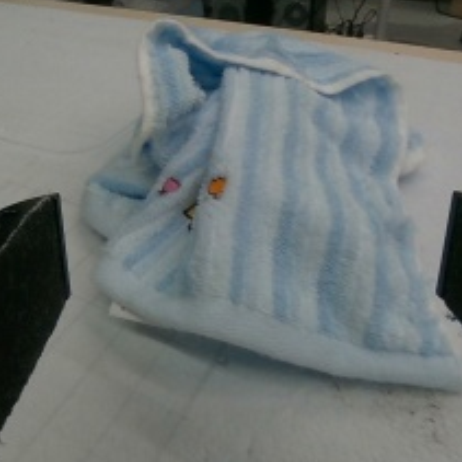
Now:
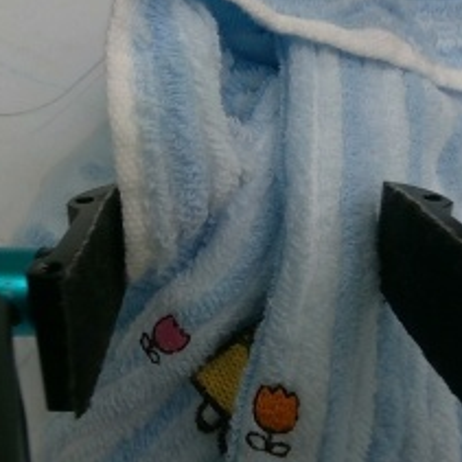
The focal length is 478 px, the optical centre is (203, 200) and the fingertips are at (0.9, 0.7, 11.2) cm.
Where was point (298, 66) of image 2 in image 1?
[228, 73]
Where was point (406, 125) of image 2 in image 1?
[286, 94]
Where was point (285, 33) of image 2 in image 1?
[220, 60]
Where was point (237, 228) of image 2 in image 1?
[199, 132]
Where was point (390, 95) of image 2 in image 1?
[277, 83]
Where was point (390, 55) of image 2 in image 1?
[276, 69]
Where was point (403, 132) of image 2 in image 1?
[284, 95]
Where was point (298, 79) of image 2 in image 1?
[228, 78]
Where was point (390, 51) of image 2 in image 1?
[276, 67]
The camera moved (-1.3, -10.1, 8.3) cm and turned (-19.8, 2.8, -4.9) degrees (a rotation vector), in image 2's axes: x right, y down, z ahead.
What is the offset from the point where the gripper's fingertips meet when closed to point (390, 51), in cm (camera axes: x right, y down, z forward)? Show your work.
In image 1: (276, 67)
Lens distortion: small
With the camera's turn undone = (276, 67) rotated by (19.8, -2.8, 4.9) degrees = (284, -129)
Shift in y = -129 - 51 = -180 px
Pixels from centre = -129 - 200 = -329 px
Depth = (focal length * move down - pixels from centre * move ahead) / shift = (478 * (-10.1) - (-329) * 8.3) / (-180) = (-4827.8 - (-2730.7)) / (-180) = -2097.1 / (-180) = 11.7 cm
Right of the camera = (x - centre x) * depth / focal length = (390 - 203) * 11.7 / 478 = 4.6 cm
Down from the camera = (y - centre y) * depth / focal length = (51 - 200) * 11.7 / 478 = -3.6 cm
From the fingertips = (right, down, depth) - fingertips = (4.6, -3.6, 11.7) - (0.9, 0.7, 11.2) = (3.7, -4.3, 0.5) cm
Between the fingers? no
